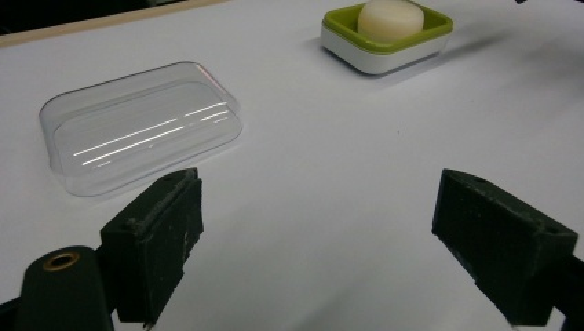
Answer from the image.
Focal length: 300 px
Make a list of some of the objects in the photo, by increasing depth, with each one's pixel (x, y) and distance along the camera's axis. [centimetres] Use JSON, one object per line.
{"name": "clear plastic lid", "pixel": [102, 138], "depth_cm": 21.7}
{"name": "cream soap bar", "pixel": [380, 21], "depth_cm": 30.3}
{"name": "green and white soap dish", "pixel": [339, 35], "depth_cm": 30.7}

